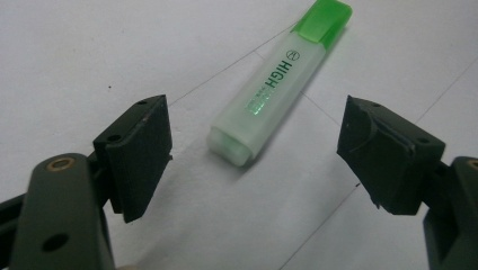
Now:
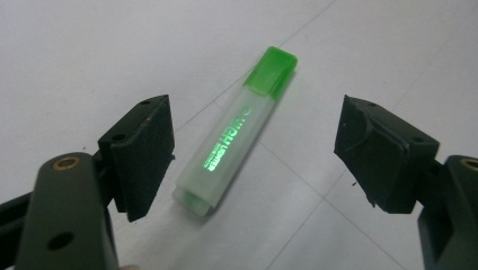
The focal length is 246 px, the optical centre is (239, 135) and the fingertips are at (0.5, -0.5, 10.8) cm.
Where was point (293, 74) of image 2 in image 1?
[344, 30]
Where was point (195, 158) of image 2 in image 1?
[237, 98]
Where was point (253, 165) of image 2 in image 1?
[297, 119]
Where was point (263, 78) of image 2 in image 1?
[313, 26]
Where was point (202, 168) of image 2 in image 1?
[244, 110]
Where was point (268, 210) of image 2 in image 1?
[316, 169]
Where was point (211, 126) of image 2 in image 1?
[252, 73]
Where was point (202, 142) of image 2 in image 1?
[243, 86]
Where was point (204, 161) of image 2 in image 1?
[247, 102]
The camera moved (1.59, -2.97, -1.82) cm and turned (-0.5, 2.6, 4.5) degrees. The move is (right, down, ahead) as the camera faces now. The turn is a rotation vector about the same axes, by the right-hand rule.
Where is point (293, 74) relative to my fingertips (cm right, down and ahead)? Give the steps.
Match in image 1: (344, 30)
Lens distortion: small
Without the rotation = (344, 30) rotated by (0.5, -2.6, -4.5) degrees = (323, 22)
Parallax in y = 22 - 74 = -52 px
Pixels from centre = 22 - 135 = -113 px
Depth = (focal length * move down - pixels from centre * move ahead) / parallax = (246 * (-2.97) - (-113) * (-1.82)) / (-52) = (-730.62 - 205.66) / (-52) = -936.28 / (-52) = 18.0 cm
Right of the camera = (x - centre x) * depth / focal length = (293 - 239) * 18.0 / 246 = 4.0 cm
Down from the camera = (y - centre y) * depth / focal length = (74 - 135) * 18.0 / 246 = -4.5 cm
Offset = (right, down, depth) - fingertips = (4.0, -4.5, 18.0) - (0.5, -0.5, 10.8) = (3.5, -4.0, 7.2) cm
If I closed now, would that point be between the fingertips? no
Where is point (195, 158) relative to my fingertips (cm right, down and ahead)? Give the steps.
Match in image 1: (237, 98)
Lens distortion: small
Without the rotation = (237, 98) rotated by (0.5, -2.6, -4.5) degrees = (223, 96)
Parallax in y = 96 - 158 = -62 px
Pixels from centre = 96 - 135 = -39 px
Depth = (focal length * move down - pixels from centre * move ahead) / parallax = (246 * (-2.97) - (-39) * (-1.82)) / (-62) = (-730.62 - 70.98) / (-62) = -801.6 / (-62) = 12.9 cm
Right of the camera = (x - centre x) * depth / focal length = (195 - 239) * 12.9 / 246 = -2.3 cm
Down from the camera = (y - centre y) * depth / focal length = (158 - 135) * 12.9 / 246 = 1.2 cm
Offset = (right, down, depth) - fingertips = (-2.3, 1.2, 12.9) - (0.5, -0.5, 10.8) = (-2.8, 1.7, 2.1) cm
If I closed now, would that point be between the fingertips? no
